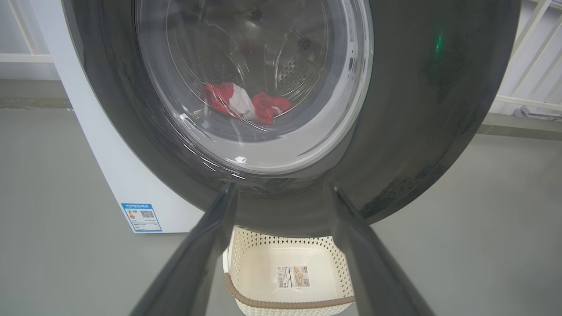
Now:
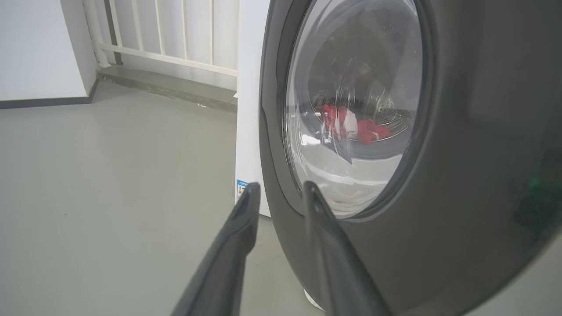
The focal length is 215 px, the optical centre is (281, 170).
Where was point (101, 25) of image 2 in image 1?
out of view
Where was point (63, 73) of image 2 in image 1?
out of view
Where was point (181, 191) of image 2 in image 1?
[55, 235]
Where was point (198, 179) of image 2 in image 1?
[79, 212]
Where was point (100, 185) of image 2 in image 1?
out of view
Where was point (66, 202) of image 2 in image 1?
out of view
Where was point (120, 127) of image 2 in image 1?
out of view
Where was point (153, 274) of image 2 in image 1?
out of view
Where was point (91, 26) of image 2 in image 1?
out of view
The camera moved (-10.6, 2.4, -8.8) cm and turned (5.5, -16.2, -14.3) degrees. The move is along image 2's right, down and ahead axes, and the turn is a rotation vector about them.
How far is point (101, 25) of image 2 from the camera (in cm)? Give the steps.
Same point in image 1: out of view, so can't triangulate
Depth ≈ 143.2 cm
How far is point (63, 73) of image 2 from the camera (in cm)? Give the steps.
Same point in image 1: out of view, so can't triangulate
Depth ≈ 115.7 cm
